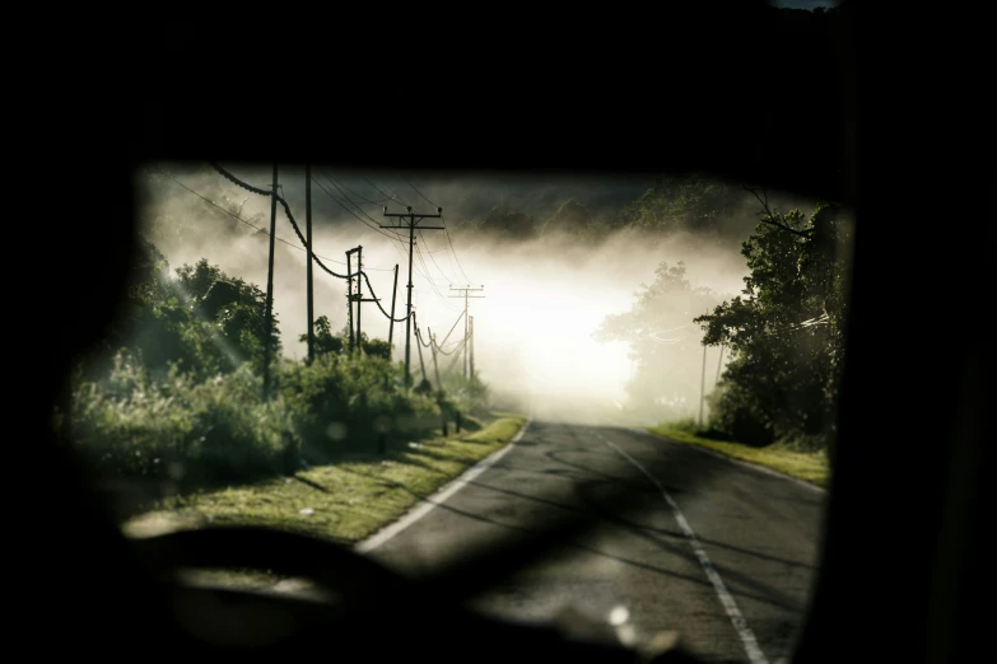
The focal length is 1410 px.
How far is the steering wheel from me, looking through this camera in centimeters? 85.4
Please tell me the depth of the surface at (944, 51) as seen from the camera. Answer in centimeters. 86.1
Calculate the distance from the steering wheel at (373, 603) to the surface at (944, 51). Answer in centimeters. 48.3
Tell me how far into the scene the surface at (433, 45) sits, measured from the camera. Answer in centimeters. 89.5
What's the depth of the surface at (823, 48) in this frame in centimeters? 88.8
